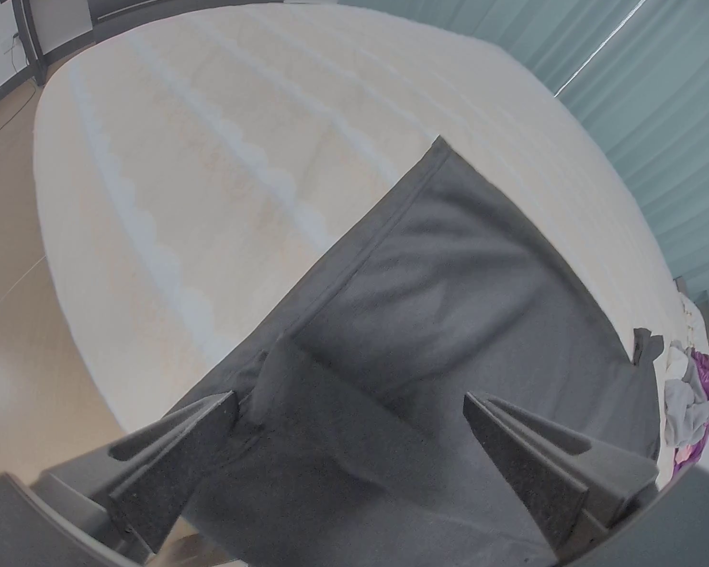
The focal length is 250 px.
Measured from the camera, point (399, 238) is 14.8 centimeters away.
Measured from the camera, point (212, 373) is 9.7 centimeters away.
Measured from the camera, point (410, 484) is 10.1 centimeters away.
